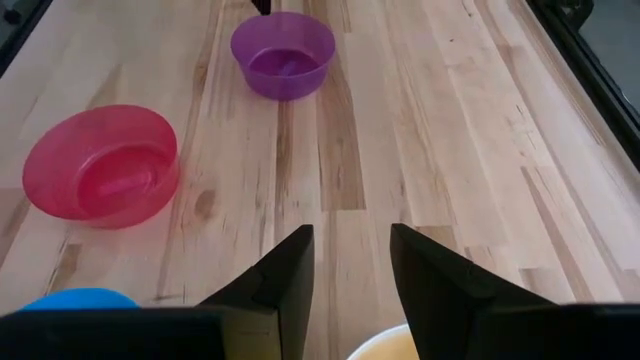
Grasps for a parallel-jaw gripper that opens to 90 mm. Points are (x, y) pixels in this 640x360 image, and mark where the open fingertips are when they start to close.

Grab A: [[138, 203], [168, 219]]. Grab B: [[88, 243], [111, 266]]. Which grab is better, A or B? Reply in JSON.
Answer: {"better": "A", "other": "finger_hits_object"}

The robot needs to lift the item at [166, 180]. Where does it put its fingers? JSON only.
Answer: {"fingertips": [[122, 202], [146, 245]]}

